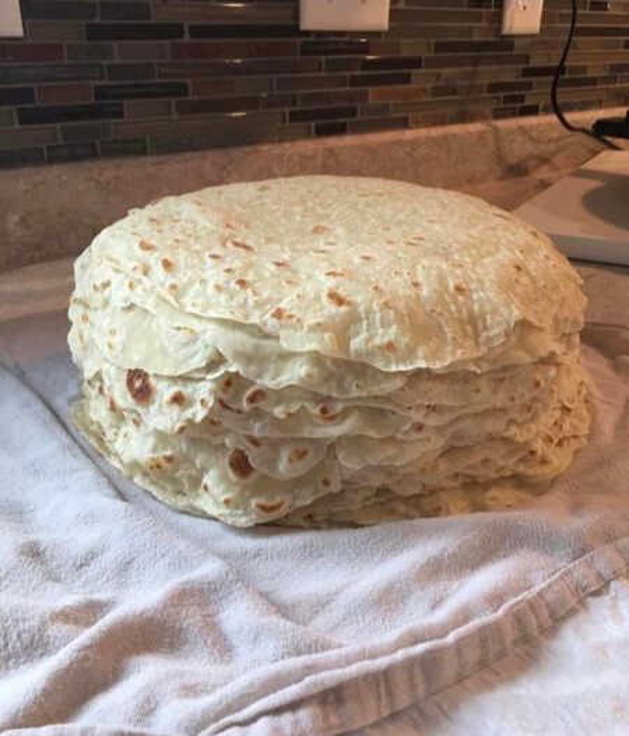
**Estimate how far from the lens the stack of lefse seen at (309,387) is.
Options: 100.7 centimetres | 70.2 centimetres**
70.2 centimetres

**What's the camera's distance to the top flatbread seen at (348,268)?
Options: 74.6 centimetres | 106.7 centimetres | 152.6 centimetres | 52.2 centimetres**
74.6 centimetres

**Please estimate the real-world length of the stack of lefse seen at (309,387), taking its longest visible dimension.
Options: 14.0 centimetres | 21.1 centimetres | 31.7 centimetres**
31.7 centimetres

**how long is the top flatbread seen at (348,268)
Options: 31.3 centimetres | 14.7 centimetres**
31.3 centimetres

